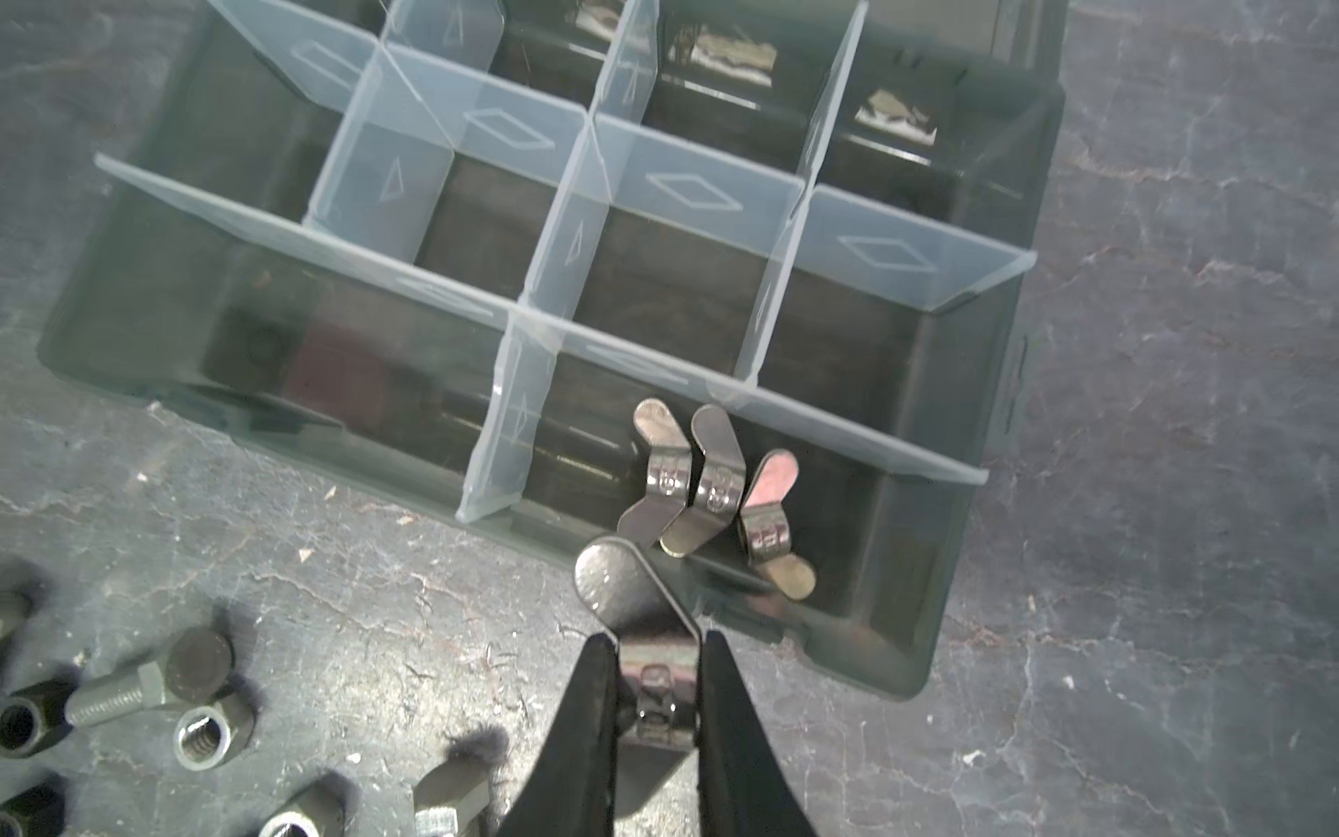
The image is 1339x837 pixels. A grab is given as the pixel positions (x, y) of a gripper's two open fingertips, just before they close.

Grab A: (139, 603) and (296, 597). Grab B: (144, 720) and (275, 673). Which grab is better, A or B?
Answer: B

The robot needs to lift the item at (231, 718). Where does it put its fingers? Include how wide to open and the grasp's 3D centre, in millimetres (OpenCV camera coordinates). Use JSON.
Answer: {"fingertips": [[206, 822], [209, 566]], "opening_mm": 88, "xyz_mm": [-173, 105, 180]}

